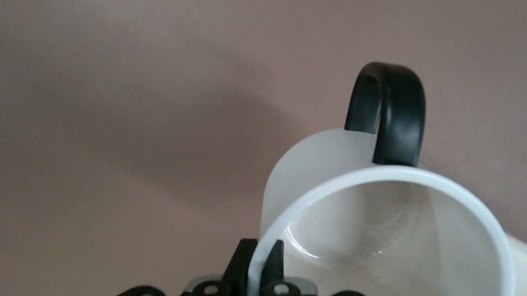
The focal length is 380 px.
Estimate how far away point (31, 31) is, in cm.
32.2
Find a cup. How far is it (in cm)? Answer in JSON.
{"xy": [373, 225], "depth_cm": 20.1}
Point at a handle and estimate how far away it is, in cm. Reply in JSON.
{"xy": [388, 93], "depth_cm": 12.7}
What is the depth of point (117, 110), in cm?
33.0
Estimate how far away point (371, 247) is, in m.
0.20
